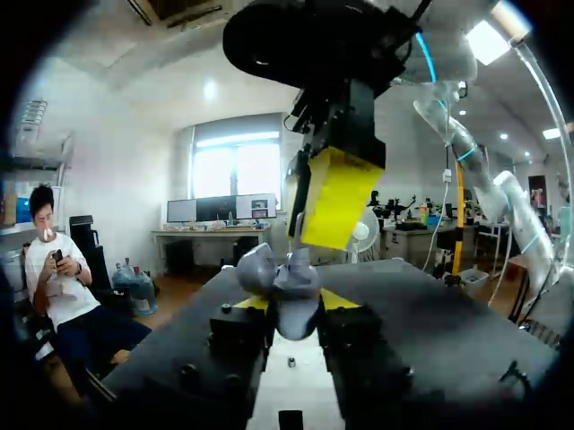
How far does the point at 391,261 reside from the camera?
639mm

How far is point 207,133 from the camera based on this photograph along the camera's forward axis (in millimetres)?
2836

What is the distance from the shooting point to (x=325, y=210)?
7.1 cm

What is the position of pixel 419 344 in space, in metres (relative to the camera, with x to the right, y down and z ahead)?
(0.192, 0.194, 0.196)

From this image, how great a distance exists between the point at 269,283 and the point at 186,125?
3.619m

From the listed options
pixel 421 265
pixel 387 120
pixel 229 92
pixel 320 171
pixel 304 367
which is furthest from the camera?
pixel 387 120

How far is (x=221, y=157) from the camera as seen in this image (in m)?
2.925

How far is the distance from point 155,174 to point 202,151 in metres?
0.964

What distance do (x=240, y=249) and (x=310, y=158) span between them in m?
2.265

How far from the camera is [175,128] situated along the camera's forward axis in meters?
2.610

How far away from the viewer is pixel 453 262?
1232mm

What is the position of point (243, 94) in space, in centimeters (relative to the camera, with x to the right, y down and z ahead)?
(-71.4, -172.0, 212.2)

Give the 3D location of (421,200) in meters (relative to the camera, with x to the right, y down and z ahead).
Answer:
(2.080, -0.313, 2.616)

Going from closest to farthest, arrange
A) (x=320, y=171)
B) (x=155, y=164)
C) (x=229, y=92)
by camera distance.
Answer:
(x=320, y=171) → (x=229, y=92) → (x=155, y=164)

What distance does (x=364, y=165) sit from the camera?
6.5cm

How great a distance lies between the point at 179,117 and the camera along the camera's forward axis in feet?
7.653

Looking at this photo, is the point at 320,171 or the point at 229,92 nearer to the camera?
the point at 320,171

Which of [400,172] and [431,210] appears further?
[400,172]

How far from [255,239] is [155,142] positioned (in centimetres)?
223.9

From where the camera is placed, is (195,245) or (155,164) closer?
(155,164)

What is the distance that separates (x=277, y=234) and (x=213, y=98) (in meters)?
2.209

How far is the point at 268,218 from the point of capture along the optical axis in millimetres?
2565

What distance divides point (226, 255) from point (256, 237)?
913 mm
